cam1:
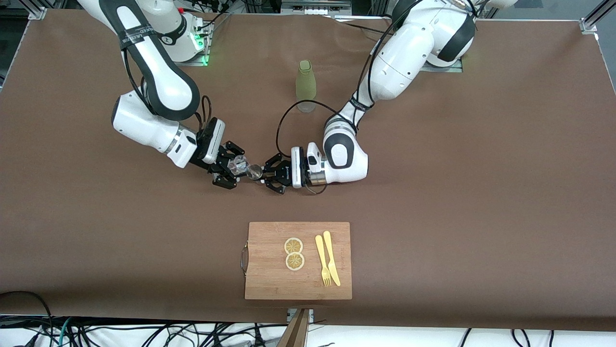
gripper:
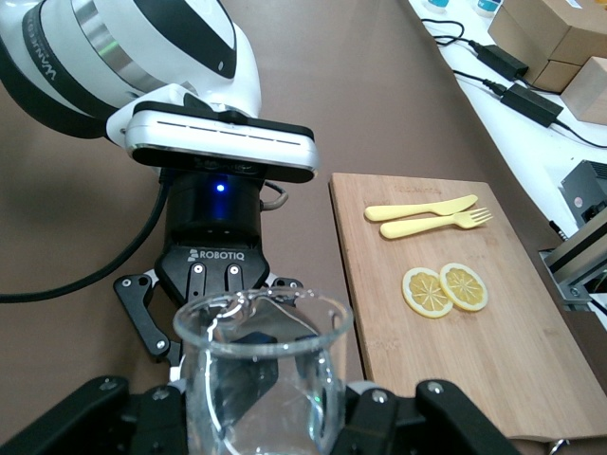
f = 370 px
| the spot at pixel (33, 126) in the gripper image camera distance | 47.6 cm. |
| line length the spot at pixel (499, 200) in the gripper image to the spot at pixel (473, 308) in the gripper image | 22.5 cm. |
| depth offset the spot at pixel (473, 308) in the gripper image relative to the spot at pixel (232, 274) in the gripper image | 16.4 cm. |
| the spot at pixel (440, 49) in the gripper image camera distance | 85.4 cm. |
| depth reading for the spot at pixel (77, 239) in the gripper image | 38.5 cm. |
